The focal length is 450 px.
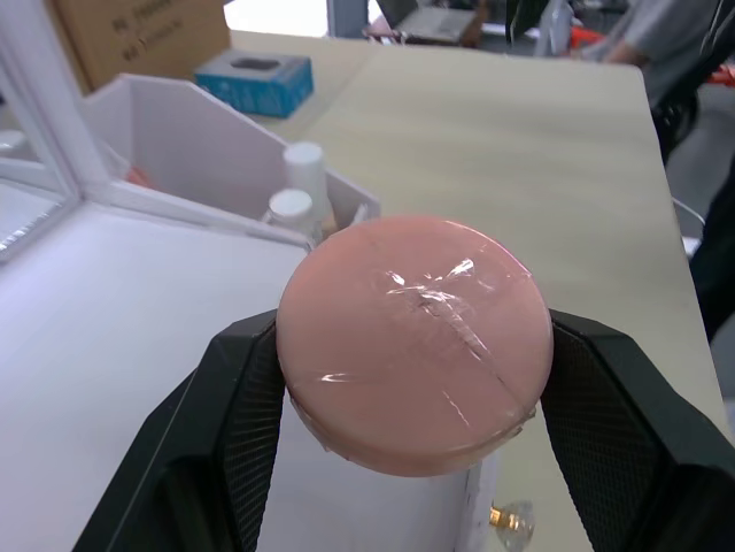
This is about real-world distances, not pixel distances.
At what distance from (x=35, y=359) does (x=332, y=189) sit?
0.199 meters

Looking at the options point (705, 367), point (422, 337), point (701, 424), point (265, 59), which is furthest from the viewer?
point (265, 59)

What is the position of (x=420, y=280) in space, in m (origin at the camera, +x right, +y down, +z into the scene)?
(0.011, 0.001, 0.095)

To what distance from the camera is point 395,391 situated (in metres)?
0.081

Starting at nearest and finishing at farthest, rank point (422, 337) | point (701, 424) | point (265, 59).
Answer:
point (701, 424) < point (422, 337) < point (265, 59)

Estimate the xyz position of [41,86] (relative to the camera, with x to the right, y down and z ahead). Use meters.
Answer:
(-0.134, -0.076, 0.182)

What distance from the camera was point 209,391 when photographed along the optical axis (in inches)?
2.75

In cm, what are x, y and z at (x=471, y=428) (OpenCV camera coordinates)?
(1.8, 2.7, 7.8)

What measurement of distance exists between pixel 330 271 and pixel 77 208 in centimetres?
18.7

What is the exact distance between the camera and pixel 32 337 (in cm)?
17.6

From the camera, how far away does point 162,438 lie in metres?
0.063

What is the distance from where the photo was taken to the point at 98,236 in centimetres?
21.5

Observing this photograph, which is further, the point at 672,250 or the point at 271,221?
the point at 672,250

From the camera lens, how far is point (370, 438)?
7.7 cm

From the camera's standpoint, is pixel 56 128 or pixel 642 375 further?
pixel 56 128

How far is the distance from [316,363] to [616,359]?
0.052 m

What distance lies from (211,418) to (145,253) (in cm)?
16.7

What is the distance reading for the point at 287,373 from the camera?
0.278 feet

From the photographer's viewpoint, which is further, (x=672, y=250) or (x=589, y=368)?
(x=672, y=250)

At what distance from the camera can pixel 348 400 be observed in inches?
3.16

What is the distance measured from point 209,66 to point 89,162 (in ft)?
1.324

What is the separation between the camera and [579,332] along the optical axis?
0.083 metres

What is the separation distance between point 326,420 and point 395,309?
0.025 metres
